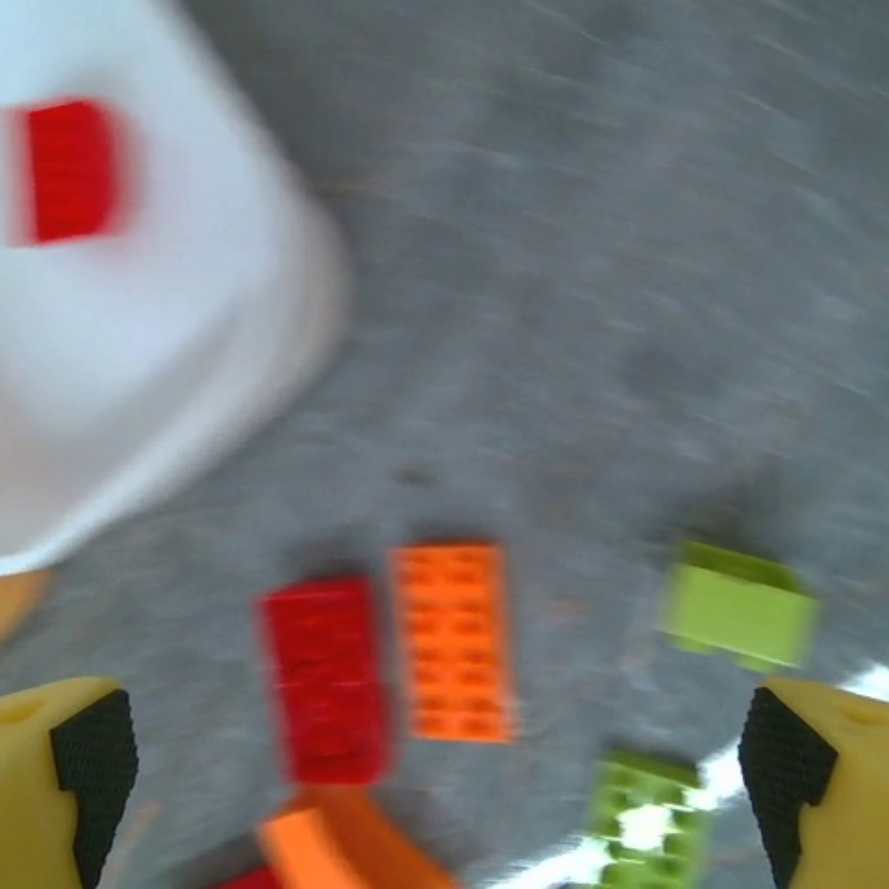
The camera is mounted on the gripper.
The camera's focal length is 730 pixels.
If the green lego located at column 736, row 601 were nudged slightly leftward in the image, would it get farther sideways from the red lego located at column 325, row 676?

no

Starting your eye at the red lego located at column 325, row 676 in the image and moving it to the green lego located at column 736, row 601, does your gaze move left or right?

right

